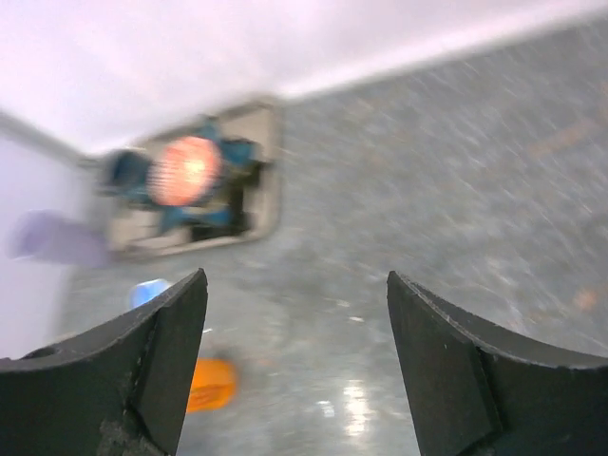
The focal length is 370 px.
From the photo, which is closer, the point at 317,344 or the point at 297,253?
the point at 317,344

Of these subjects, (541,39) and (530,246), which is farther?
(541,39)

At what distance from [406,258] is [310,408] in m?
0.210

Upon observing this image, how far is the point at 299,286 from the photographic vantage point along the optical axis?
0.493m

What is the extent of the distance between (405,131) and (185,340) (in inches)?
17.72

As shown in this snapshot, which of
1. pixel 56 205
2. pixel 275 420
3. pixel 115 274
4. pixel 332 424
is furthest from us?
pixel 56 205

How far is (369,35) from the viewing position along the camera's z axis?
51.8 cm

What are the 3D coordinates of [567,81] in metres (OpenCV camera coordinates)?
(0.308, -0.171, 0.426)

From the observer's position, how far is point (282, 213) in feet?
1.782

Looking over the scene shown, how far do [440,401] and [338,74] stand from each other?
22.10 inches

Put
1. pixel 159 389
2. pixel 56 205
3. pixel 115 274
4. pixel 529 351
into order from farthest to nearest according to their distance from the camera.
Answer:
pixel 56 205
pixel 115 274
pixel 159 389
pixel 529 351

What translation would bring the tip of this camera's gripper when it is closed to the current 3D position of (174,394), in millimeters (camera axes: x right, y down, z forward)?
(-36, 29, -39)

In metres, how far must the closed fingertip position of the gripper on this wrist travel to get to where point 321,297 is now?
0.333

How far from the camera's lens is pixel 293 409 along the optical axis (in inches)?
17.46

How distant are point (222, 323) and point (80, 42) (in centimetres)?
46.9

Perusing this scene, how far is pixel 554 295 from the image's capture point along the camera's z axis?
365 millimetres

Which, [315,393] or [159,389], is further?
[315,393]

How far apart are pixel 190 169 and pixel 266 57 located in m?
0.215

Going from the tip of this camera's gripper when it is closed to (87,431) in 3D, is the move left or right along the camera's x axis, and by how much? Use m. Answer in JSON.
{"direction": "left", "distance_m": 0.037}

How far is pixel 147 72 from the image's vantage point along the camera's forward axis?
60.4 centimetres

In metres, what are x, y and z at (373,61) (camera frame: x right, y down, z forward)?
(0.107, -0.251, 0.554)

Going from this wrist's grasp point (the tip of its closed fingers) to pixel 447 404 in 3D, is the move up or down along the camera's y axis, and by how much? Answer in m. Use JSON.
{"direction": "down", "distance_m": 0.022}

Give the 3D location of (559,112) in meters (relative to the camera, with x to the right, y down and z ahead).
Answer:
(0.293, -0.133, 0.419)

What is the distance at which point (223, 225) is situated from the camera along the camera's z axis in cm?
53.9

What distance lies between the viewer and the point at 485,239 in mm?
410

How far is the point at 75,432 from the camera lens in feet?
0.208

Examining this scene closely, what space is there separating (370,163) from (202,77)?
0.321 m
